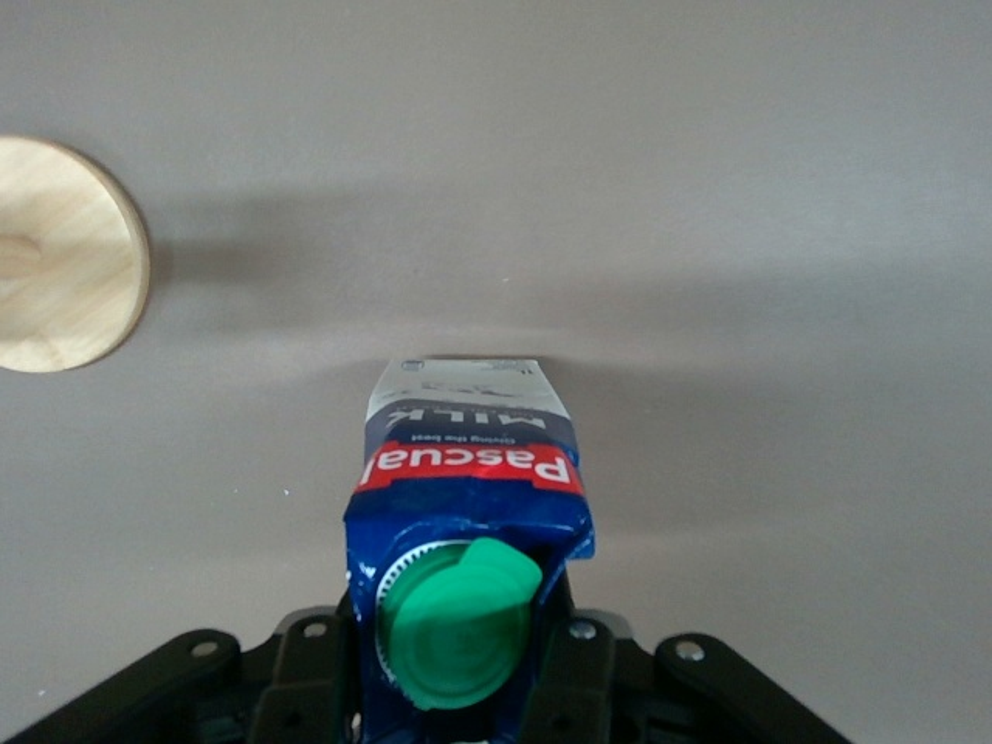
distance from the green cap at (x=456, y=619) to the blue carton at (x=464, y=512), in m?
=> About 0.021 m
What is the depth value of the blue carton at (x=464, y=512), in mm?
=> About 120 mm
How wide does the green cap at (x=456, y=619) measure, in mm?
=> About 31 mm
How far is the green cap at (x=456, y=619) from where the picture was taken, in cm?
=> About 11.8 cm
